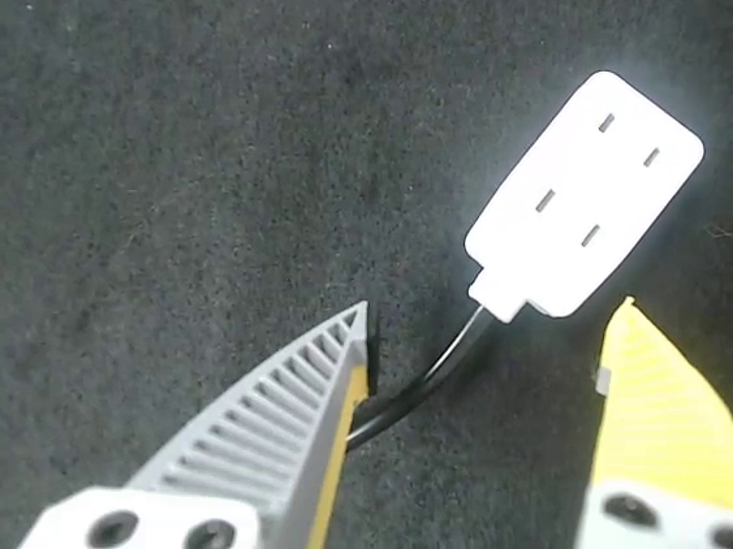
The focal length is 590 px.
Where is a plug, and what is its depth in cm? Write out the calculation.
Location: (612, 159)
Edges: (491, 313), (654, 105)
Span in the image = sqrt((654 - 491)**2 + (313 - 105)**2) = 264 px
Actual span ~ 5.7 cm
Depth = focal length * actual span / span in the image = 590 * 5.7 / 264 = 12.7 cm
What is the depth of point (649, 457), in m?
0.086
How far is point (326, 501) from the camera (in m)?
0.095
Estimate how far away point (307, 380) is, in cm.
10.5
